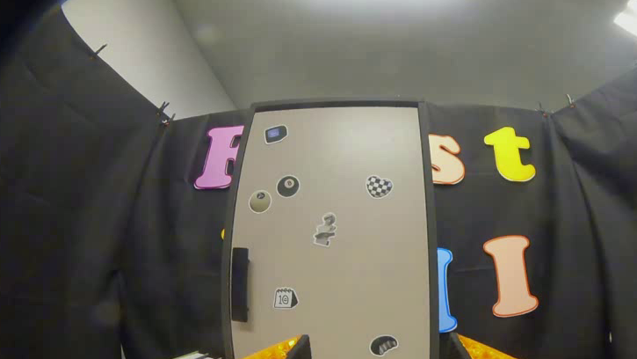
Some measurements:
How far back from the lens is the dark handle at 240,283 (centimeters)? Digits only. 44.1
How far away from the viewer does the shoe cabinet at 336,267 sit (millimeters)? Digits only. 436
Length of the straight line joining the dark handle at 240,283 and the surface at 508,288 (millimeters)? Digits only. 775
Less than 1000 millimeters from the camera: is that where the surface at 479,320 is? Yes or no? yes
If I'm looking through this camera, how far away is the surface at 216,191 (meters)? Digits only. 1.074
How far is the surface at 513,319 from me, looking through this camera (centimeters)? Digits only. 64.0
